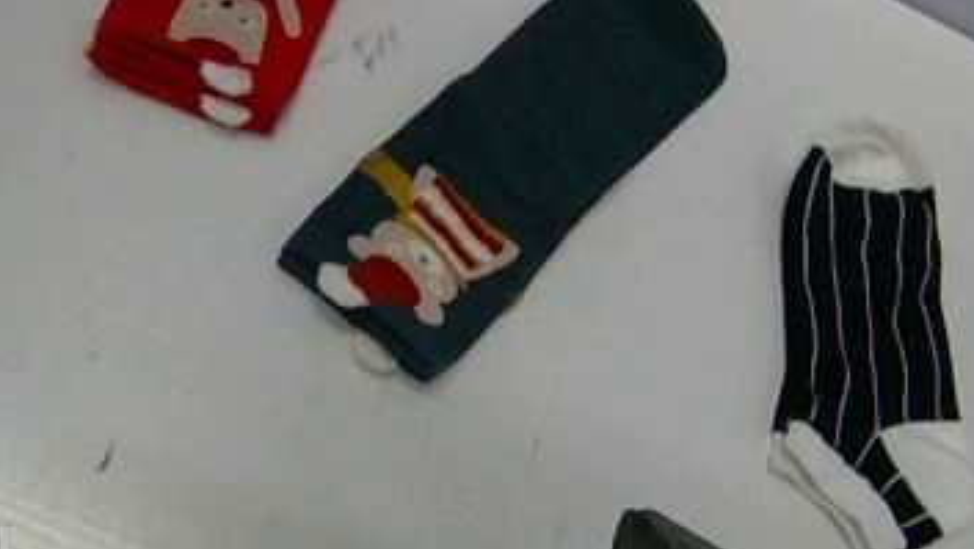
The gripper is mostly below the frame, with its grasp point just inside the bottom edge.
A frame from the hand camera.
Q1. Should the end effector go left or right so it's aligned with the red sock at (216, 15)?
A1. Left, I think.

